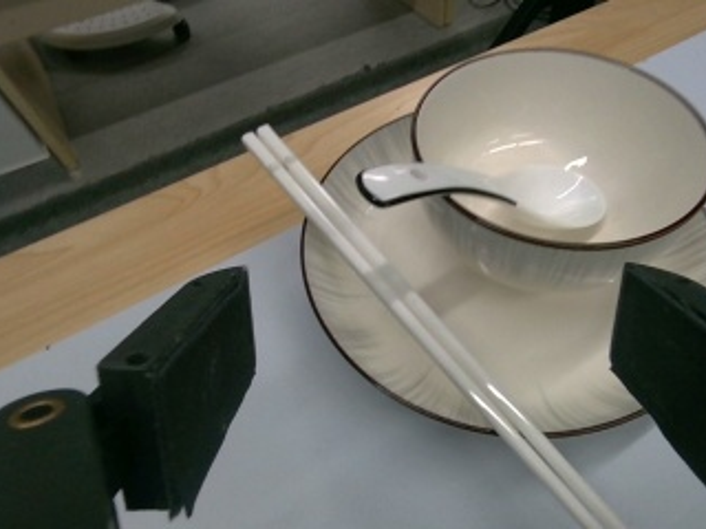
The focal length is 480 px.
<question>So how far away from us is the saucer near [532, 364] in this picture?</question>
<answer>It's about 7.7 in away.</answer>
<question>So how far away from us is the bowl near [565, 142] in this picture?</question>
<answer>It's about 8.6 in away.</answer>
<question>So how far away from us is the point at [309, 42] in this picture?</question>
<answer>It's about 59.3 in away.</answer>
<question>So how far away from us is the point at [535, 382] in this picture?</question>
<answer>It's about 7.5 in away.</answer>
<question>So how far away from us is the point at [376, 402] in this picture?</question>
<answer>It's about 7.9 in away.</answer>
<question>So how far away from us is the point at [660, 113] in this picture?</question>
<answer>It's about 7.4 in away.</answer>
